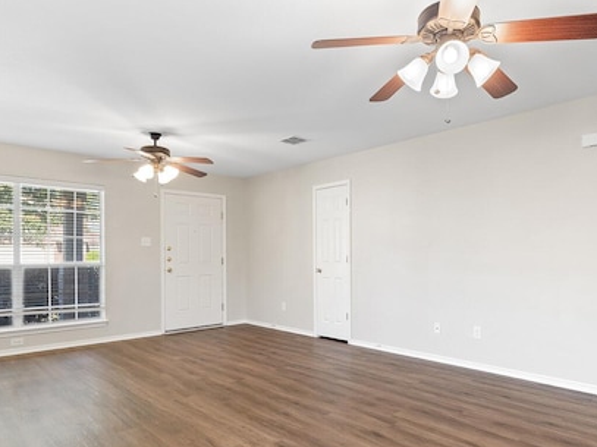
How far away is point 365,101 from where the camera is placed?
3.67 m

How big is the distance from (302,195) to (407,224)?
6.61 ft

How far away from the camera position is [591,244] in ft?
10.6

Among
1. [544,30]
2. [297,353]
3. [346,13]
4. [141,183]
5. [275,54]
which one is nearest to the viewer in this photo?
[544,30]

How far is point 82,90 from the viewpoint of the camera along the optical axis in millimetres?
3642

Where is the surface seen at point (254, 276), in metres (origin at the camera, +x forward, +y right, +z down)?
(7.27, -0.74, 0.96)

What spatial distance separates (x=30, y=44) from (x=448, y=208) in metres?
3.77

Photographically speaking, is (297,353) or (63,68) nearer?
(63,68)

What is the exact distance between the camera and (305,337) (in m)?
5.90

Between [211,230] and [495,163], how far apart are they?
185 inches

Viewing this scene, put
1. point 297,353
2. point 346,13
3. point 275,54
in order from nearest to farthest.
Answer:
point 346,13 → point 275,54 → point 297,353

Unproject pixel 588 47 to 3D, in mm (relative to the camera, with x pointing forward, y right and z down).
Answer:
(2564, 1909, -1149)

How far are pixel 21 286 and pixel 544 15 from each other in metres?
6.13

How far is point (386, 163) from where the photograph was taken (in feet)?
16.7

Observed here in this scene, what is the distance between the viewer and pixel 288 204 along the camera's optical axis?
6.61 m

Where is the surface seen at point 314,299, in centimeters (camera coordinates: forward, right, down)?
(601, 27, 116)

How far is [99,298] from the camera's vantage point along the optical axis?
236 inches

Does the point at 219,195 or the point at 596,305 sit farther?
the point at 219,195

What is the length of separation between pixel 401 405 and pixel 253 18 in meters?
2.90

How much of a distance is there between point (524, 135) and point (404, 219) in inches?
63.0

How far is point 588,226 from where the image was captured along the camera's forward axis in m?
3.25

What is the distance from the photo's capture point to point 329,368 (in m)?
4.22

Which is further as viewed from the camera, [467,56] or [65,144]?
[65,144]
